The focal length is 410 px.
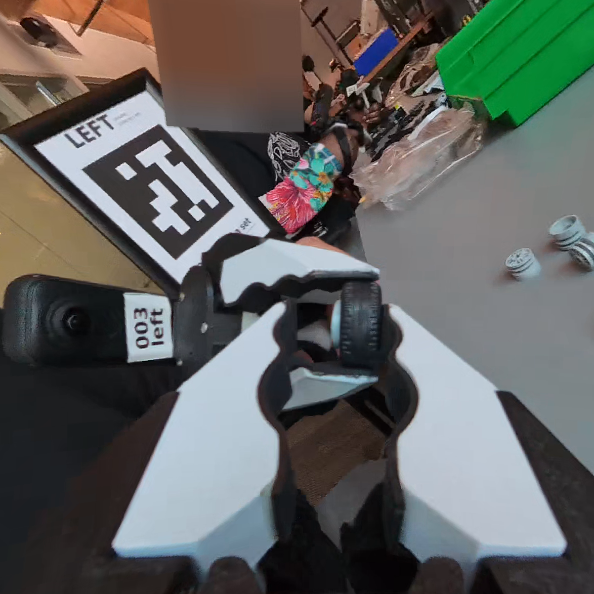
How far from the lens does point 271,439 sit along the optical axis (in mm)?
78

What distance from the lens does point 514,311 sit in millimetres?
251

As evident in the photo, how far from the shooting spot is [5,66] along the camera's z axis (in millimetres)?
3223

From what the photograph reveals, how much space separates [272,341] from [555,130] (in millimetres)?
421

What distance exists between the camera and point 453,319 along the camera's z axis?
29.4 cm

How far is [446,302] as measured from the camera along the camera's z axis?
0.320 m

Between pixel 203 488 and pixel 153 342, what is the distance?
7.56 inches

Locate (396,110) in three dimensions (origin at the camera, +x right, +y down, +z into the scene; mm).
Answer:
(296, -522, 1229)

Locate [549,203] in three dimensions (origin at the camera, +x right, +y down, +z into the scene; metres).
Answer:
(0.200, -0.071, 0.312)

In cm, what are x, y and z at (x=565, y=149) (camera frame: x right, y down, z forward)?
(23.8, -12.7, 35.3)

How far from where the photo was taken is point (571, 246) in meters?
0.252

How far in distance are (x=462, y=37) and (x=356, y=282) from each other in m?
0.628

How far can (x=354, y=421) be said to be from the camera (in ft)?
5.151

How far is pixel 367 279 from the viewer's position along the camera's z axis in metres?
0.144

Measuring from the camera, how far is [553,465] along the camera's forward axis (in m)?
0.067
